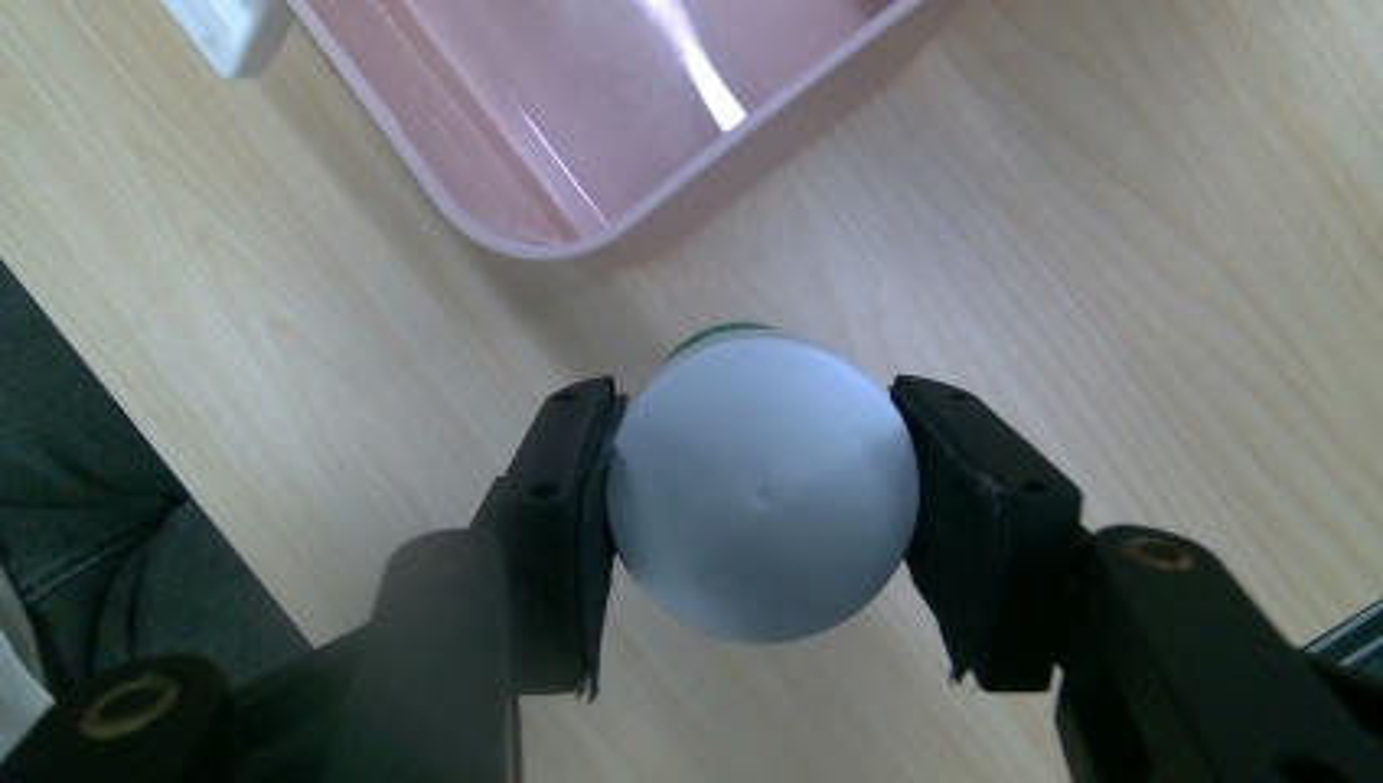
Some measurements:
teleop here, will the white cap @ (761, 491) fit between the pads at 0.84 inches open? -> Nope.
